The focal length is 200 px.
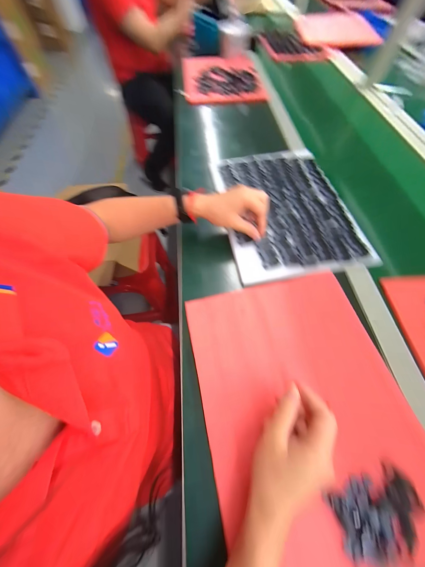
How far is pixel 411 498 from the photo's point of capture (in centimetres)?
20.8

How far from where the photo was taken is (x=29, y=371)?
0.142 m

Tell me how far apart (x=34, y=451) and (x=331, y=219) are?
509 mm

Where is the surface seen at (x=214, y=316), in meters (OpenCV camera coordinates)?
(0.002, 0.052, 0.308)

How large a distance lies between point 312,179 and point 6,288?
54.1cm

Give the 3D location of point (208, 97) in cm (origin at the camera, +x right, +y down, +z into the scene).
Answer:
(-1.3, -60.4, 64.0)

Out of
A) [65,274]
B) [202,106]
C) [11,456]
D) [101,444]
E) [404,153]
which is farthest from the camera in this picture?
[404,153]

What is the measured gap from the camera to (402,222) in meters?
0.827

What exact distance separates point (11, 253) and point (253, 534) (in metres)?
0.326

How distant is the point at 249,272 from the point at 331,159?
0.955 m

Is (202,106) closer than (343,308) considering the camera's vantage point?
No

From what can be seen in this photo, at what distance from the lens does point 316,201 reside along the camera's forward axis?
411mm

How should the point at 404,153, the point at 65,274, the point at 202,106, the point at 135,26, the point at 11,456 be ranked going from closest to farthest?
the point at 11,456
the point at 65,274
the point at 202,106
the point at 404,153
the point at 135,26

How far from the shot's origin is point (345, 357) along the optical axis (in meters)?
0.297

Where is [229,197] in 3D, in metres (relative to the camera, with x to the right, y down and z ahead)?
(0.027, -0.141, 0.323)

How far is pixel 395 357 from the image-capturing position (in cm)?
28.6

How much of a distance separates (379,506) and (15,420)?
0.352 meters

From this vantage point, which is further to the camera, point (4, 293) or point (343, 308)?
point (343, 308)

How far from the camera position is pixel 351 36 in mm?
1023

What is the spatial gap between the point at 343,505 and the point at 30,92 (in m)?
2.902

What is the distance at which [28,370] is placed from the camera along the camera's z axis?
5.57 inches

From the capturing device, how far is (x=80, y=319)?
0.680ft

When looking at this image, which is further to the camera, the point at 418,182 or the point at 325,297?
the point at 418,182
